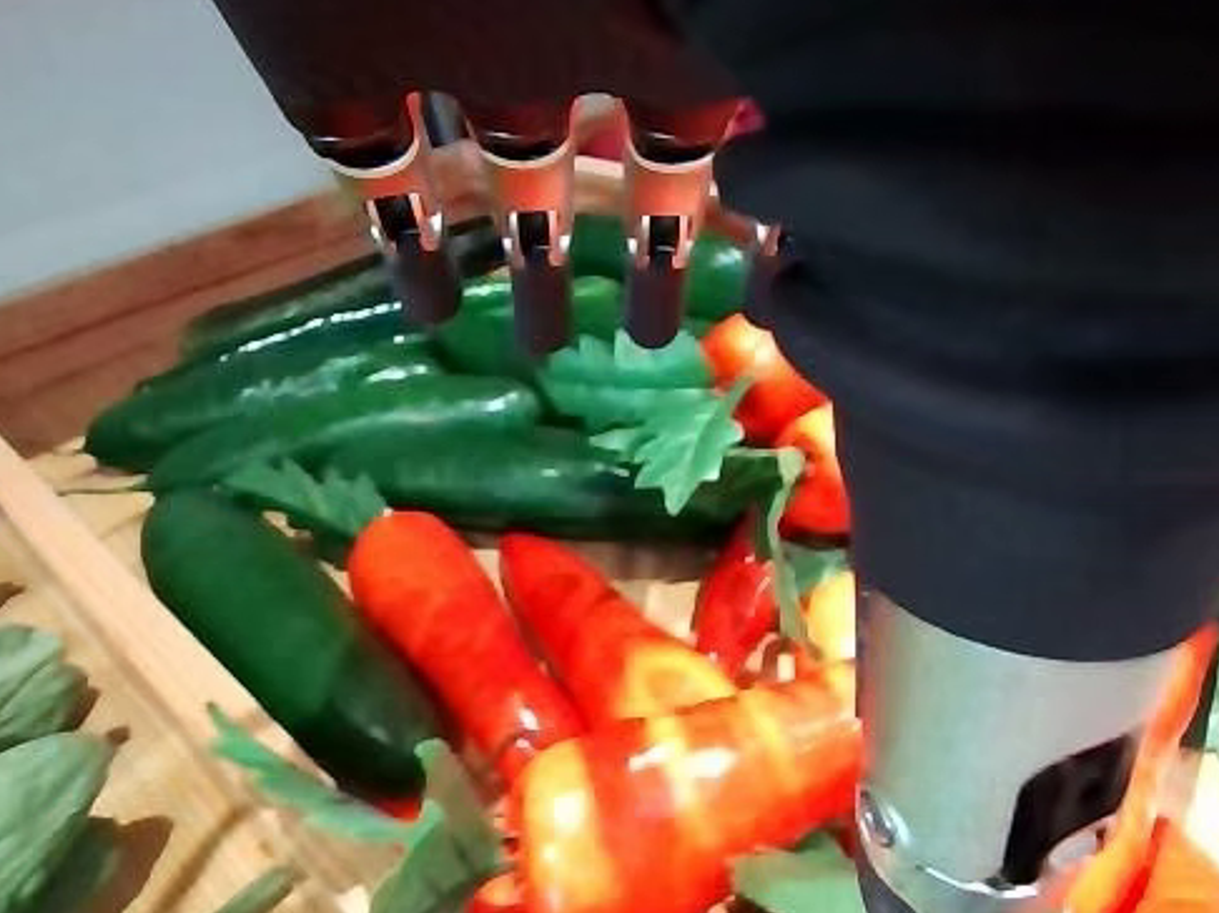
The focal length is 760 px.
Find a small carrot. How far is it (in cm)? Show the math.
Pixel: (736, 610)
Edges: (705, 577), (776, 619)
Apparent size = √((776 - 705)² + (619 - 577)²) = 82 px
Actual size ≈ 3.0 cm
Distance from the camera = focal length × actual size / apparent size = 760 × 3.0 / 82 = 27.8 cm
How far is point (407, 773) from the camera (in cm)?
21.5
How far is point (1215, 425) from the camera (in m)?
0.05
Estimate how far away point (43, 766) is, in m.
0.17
